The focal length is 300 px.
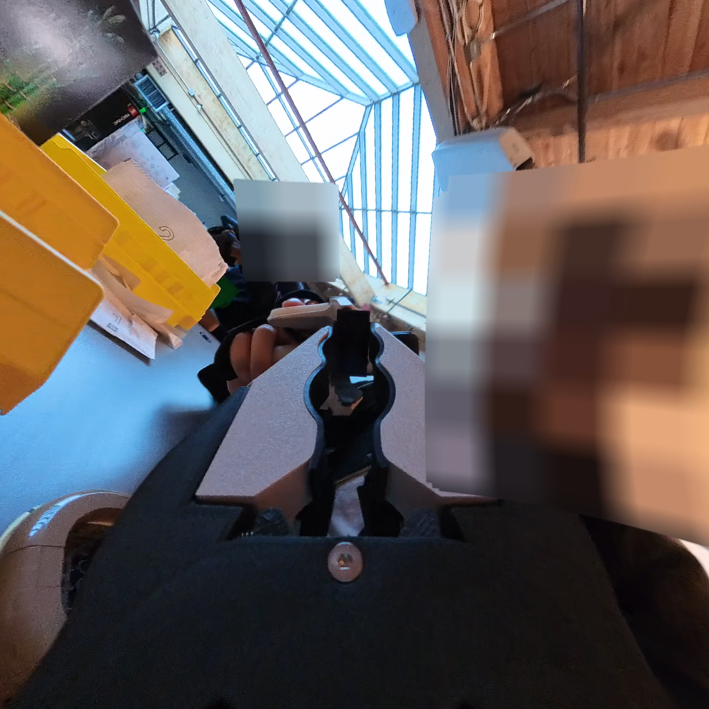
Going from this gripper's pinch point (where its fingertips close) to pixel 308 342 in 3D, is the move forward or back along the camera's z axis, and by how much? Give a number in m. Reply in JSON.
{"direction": "back", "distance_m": 0.035}

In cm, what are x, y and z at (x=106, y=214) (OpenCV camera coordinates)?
(-22.5, -12.7, 27.1)

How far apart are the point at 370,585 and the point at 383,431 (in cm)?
3.6

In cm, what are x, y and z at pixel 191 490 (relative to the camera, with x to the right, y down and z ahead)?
(-3.6, 3.0, 6.5)

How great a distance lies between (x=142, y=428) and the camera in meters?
0.257

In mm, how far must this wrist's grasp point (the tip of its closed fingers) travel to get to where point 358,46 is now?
6144

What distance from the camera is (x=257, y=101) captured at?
498.3 cm

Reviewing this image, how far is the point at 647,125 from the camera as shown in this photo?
1.896m

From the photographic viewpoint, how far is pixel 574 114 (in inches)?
79.77

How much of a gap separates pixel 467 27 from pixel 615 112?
120.5cm

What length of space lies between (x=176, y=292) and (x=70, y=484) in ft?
1.214

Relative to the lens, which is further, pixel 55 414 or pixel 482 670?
pixel 55 414

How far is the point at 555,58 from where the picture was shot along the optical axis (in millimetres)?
2084

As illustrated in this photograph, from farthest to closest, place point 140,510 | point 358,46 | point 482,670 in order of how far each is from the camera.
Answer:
point 358,46
point 140,510
point 482,670

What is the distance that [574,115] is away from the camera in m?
2.015

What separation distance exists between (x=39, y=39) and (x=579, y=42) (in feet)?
7.525

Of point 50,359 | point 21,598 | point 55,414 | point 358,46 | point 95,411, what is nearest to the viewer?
point 21,598

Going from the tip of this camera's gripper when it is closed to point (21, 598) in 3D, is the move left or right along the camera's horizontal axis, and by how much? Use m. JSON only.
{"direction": "left", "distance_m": 0.114}

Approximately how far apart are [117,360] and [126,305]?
0.448 ft

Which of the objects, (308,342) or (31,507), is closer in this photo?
(308,342)

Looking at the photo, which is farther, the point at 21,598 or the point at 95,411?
the point at 95,411

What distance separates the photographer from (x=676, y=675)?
21.5cm

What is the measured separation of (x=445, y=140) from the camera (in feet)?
7.622

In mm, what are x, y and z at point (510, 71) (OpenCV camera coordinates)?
(1231, -2233, 2347)

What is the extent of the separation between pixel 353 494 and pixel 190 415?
9.30 inches

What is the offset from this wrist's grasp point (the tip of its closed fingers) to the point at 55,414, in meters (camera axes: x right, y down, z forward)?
(-0.195, 0.054, 0.042)

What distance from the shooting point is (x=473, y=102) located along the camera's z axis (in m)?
2.399
